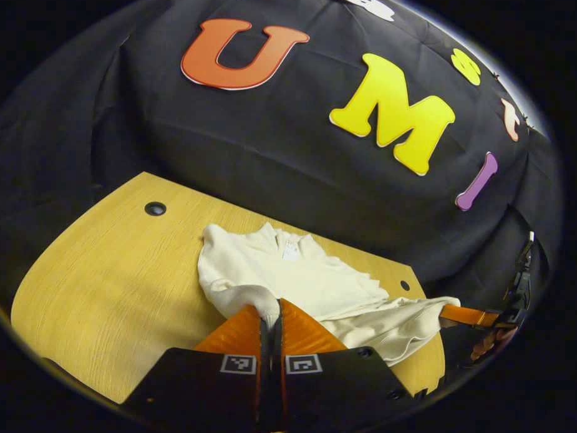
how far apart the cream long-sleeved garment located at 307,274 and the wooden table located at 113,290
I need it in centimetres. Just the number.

37.9

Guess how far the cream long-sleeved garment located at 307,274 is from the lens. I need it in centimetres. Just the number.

41.9

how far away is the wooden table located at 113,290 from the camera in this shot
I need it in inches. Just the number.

7.7

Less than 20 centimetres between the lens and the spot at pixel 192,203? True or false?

False

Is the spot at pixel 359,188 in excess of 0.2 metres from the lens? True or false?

True

